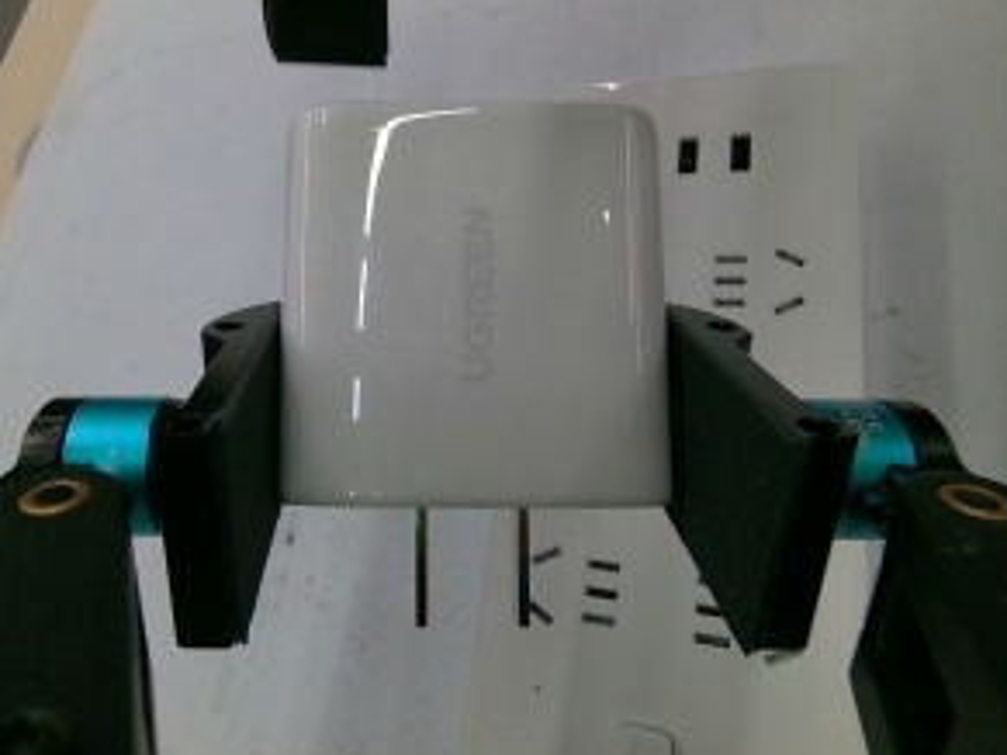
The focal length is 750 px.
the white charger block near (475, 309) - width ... 4.1 centimeters
